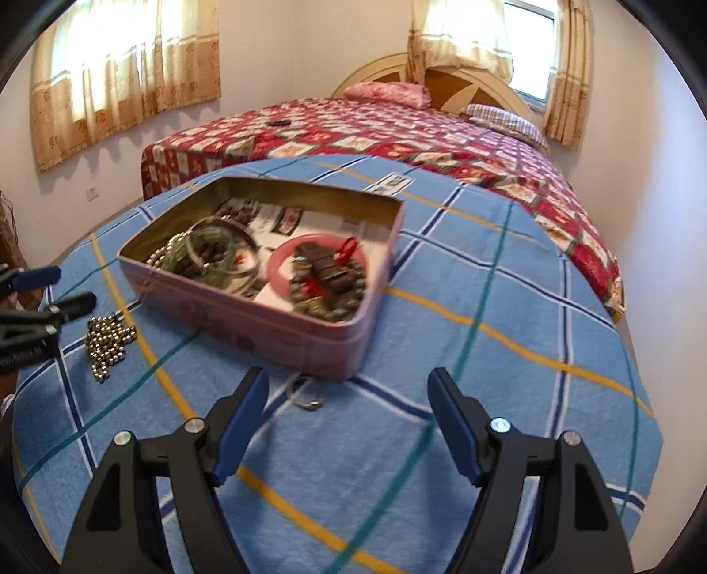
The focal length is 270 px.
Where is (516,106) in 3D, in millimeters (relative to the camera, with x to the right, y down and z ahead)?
(1300, -1482, 1336)

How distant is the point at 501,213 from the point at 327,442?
323 millimetres

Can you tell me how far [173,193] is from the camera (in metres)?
0.308

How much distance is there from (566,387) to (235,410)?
0.196 meters

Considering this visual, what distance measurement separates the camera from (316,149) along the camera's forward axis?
492 mm

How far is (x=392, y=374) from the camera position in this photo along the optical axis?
151 mm

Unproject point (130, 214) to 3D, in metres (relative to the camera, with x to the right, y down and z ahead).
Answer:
(-0.287, -0.115, 0.263)

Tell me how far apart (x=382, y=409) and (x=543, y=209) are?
46.0cm

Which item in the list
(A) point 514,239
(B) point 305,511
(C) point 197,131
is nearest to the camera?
(B) point 305,511

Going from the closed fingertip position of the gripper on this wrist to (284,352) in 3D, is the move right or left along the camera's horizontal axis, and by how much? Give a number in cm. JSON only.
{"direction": "left", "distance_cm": 3.4}

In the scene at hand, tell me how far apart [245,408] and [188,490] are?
0.134 feet

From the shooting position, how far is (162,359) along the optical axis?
0.488 ft

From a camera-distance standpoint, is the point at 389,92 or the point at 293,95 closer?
the point at 389,92

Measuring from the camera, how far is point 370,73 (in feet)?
5.723

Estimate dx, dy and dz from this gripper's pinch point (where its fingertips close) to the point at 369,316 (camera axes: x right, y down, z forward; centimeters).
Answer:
(1.1, -2.9, 0.8)

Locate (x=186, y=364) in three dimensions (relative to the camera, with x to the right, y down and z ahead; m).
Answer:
(-0.102, 0.040, 0.149)

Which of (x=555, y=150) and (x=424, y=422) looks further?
(x=555, y=150)

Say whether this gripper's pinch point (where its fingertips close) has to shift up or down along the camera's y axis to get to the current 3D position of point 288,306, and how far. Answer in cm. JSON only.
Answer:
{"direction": "up", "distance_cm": 3.3}

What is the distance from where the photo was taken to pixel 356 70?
1.776 metres

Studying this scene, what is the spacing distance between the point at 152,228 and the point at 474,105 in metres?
2.062

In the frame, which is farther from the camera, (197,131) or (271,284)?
(197,131)

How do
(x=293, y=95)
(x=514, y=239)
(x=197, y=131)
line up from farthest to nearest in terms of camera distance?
(x=293, y=95)
(x=197, y=131)
(x=514, y=239)

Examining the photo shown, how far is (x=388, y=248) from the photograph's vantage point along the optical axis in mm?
160

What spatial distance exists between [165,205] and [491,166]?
2.051 feet

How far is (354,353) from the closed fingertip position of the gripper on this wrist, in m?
0.012

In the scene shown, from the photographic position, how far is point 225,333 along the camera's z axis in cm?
15.2

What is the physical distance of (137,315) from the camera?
6.81 inches
